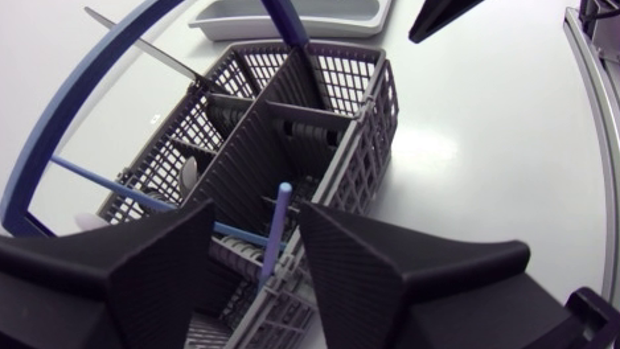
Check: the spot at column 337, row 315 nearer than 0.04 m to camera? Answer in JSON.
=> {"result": false}
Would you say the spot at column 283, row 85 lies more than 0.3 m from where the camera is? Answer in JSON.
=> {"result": false}
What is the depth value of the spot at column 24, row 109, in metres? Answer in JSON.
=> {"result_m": 0.40}
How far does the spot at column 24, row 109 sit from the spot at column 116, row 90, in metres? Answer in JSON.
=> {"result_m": 0.23}
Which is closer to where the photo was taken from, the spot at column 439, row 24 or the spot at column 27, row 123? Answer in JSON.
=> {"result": "spot at column 439, row 24"}
